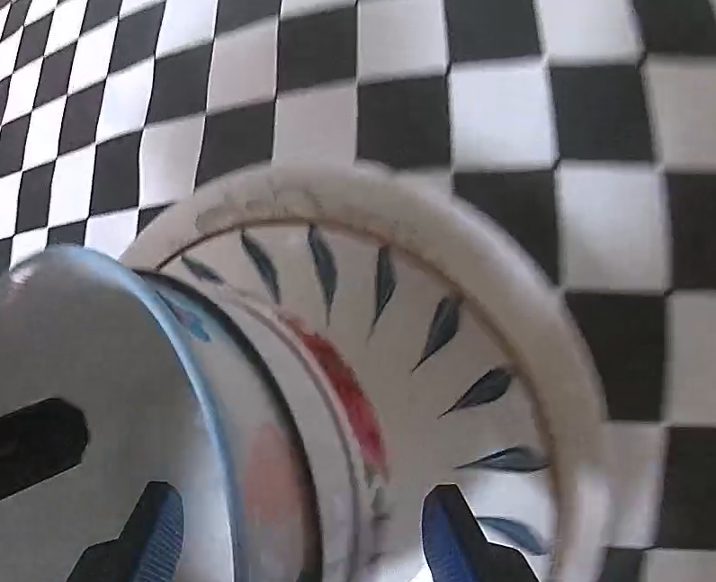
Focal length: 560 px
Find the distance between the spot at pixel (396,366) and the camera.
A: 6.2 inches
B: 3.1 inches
A
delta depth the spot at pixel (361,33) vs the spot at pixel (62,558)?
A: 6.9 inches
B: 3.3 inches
B
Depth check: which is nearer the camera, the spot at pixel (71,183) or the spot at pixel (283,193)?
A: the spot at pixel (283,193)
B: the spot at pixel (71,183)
A
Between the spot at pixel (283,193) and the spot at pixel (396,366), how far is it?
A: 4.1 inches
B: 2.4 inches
B
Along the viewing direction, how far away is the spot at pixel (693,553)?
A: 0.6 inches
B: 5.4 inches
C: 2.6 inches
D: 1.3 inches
B
